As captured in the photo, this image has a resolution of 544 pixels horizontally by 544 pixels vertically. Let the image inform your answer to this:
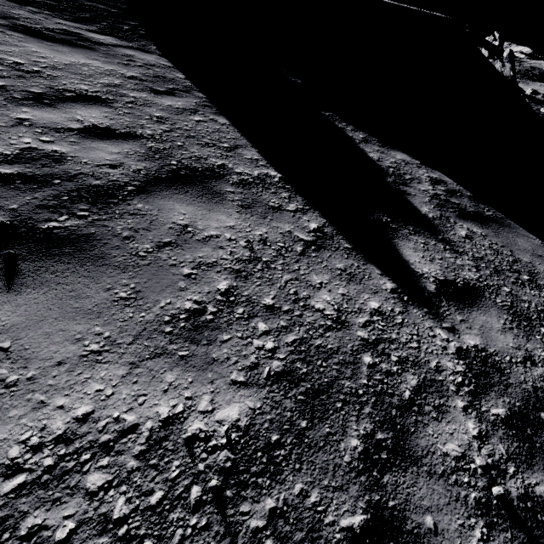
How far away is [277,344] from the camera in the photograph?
175 centimetres

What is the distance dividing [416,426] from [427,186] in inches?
169

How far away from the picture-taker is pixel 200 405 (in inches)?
54.6

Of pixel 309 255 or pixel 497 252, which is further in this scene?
pixel 497 252

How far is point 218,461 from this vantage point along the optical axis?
1242 mm

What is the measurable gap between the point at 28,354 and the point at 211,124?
381 centimetres

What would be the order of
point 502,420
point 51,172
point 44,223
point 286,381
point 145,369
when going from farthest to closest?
point 51,172
point 44,223
point 502,420
point 286,381
point 145,369

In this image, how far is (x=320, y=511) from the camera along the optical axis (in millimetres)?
1210

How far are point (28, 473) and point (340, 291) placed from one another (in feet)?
6.65

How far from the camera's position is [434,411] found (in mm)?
1704

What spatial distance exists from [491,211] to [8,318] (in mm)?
6274

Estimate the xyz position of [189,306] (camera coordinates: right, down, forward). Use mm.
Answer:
(-539, 226, 1788)

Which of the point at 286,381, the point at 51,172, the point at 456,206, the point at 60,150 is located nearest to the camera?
the point at 286,381

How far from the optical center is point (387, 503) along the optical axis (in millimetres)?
1296

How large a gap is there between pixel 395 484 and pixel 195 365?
1.19 m

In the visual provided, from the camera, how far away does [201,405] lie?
1390 millimetres

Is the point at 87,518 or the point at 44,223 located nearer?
the point at 87,518

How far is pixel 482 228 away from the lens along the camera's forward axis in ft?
13.3

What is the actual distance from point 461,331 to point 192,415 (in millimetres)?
2226

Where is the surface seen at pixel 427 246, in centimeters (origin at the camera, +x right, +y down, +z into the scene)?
(183, -30, 320)

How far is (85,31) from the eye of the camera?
624cm

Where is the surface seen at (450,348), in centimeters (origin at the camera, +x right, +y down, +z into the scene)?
(139, 60, 212)

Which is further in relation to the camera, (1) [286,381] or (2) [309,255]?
(2) [309,255]
